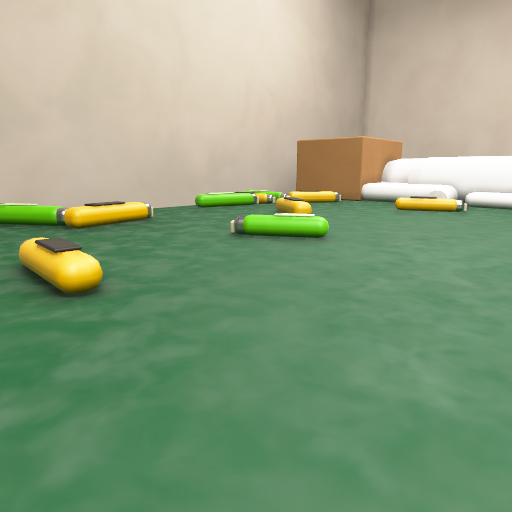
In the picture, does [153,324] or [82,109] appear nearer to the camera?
[153,324]

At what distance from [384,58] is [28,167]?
2596 millimetres

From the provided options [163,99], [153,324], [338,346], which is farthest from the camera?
[163,99]

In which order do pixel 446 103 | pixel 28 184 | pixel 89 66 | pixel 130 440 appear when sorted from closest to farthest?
pixel 130 440 < pixel 28 184 < pixel 89 66 < pixel 446 103

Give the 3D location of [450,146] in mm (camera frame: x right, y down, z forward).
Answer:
(1342, -755, 2716)

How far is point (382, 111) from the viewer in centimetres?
299.6

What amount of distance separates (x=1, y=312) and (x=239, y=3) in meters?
2.133

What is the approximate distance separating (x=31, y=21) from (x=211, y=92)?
2.707 feet

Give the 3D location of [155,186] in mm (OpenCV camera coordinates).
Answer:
(-462, -319, 1810)

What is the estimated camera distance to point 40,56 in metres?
1.389

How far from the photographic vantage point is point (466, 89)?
8.525 ft

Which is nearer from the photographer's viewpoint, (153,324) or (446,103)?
(153,324)

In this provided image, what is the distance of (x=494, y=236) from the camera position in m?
0.820

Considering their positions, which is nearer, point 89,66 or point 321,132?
point 89,66

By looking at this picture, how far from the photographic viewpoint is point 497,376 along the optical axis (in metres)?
0.260

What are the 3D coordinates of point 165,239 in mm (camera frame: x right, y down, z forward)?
(-177, -32, 772)

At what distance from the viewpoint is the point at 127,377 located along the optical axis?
10.14 inches

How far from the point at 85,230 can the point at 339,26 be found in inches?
100.32

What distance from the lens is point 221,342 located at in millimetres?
311

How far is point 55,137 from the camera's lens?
1.464 metres

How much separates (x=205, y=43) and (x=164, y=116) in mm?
440

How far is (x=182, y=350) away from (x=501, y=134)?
2.866 metres

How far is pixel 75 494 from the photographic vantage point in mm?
165
